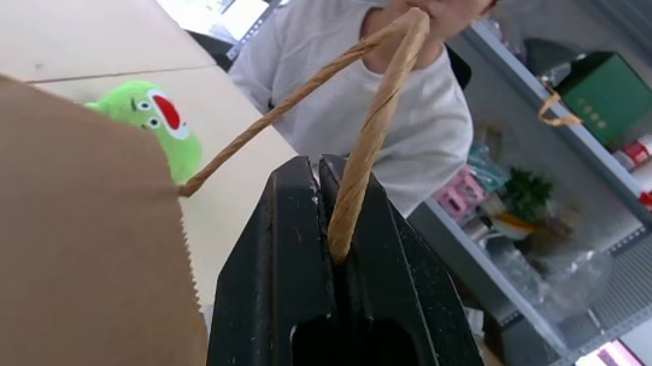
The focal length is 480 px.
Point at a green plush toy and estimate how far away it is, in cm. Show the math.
Pixel: (139, 105)
Edge pixels: (114, 90), (199, 161)
Span in pixels = sqrt((199 - 114)^2 + (161 - 90)^2) = 111 px
True span: about 9.1 cm
Depth = focal length * true span / span in pixels = 480 * 9.1 / 111 = 39.4 cm
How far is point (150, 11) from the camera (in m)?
0.676
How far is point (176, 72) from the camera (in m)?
0.598
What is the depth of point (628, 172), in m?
1.294
